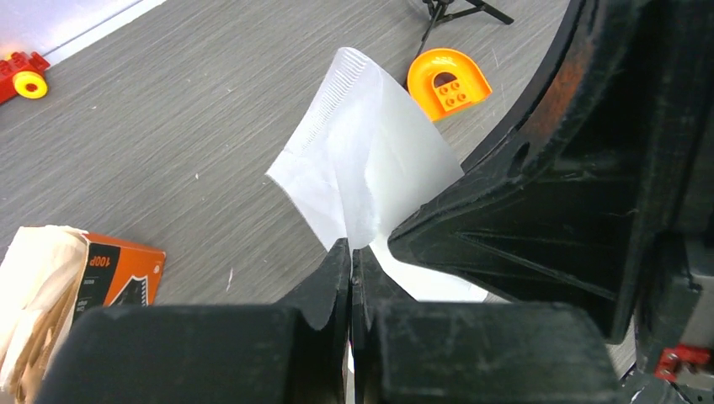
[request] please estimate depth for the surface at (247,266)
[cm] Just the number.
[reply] 40.2
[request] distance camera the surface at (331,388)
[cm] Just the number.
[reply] 6.3
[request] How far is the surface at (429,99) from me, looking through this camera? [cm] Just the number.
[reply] 43.5
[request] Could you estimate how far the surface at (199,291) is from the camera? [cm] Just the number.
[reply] 39.1
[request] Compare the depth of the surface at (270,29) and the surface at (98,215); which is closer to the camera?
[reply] surface at (98,215)
